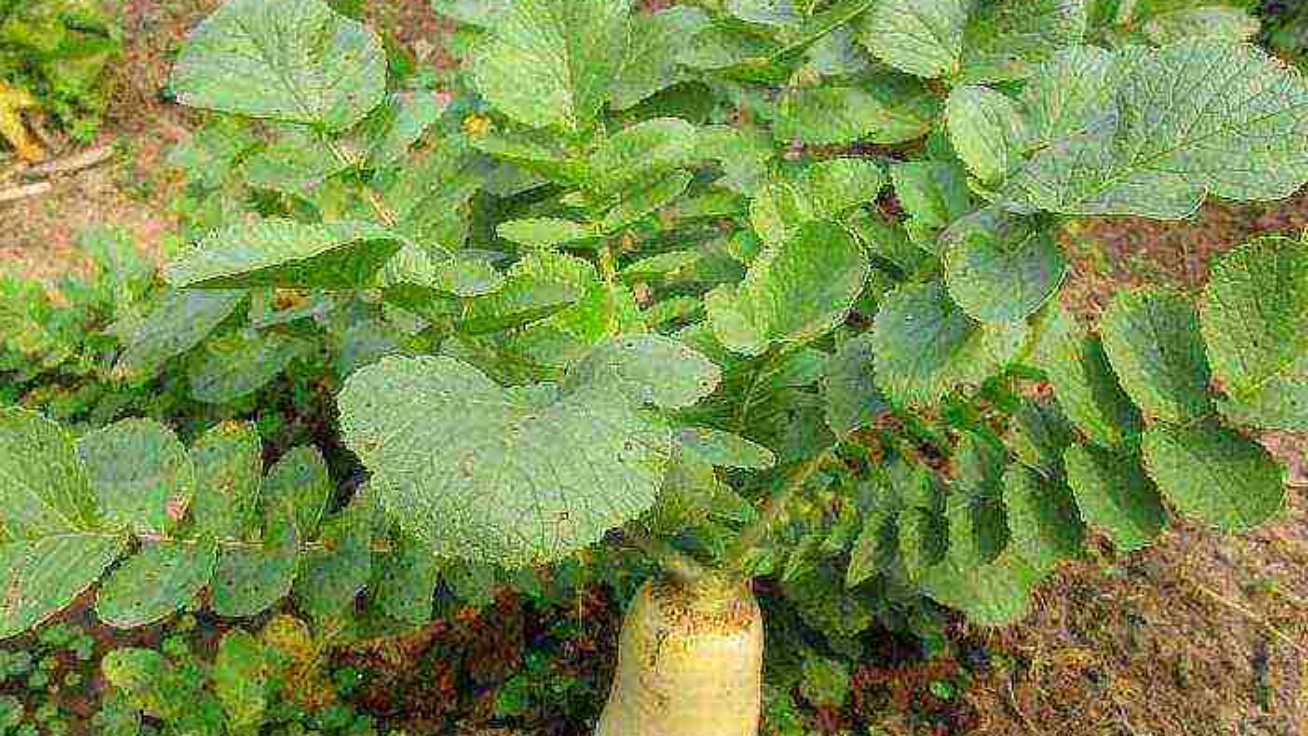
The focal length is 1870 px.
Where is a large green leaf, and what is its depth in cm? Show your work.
Location: (500, 457)
Opposite edges: (343, 427), (660, 487)
Size in pixels = sqrt((660 - 343)^2 + (487 - 427)^2) = 323 px
True size ≈ 11.7 cm
Distance = focal length * true size / size in pixels = 1870 * 11.7 / 323 = 67.7 cm
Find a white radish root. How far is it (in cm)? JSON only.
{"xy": [673, 735], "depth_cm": 92.1}
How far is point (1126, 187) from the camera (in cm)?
73.9
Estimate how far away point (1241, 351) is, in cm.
79.5
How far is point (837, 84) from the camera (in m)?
0.94
